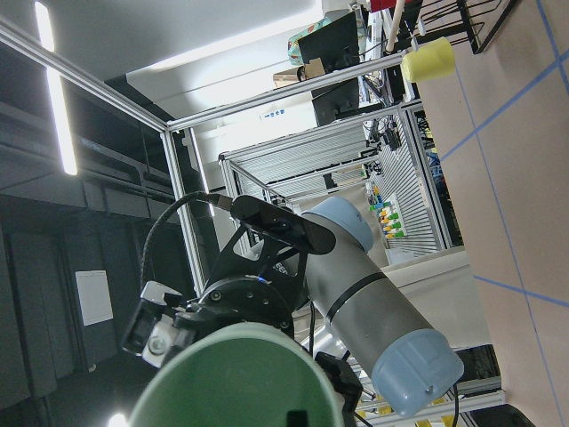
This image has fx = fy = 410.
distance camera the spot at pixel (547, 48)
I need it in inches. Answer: 24.5 inches
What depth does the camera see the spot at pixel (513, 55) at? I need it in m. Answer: 0.728 metres
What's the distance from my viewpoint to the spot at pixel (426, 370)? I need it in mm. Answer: 368 millimetres
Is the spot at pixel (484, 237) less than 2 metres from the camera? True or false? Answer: true
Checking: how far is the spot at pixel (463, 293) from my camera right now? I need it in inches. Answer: 64.4 inches
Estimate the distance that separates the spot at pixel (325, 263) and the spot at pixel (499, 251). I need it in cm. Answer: 81.7 centimetres
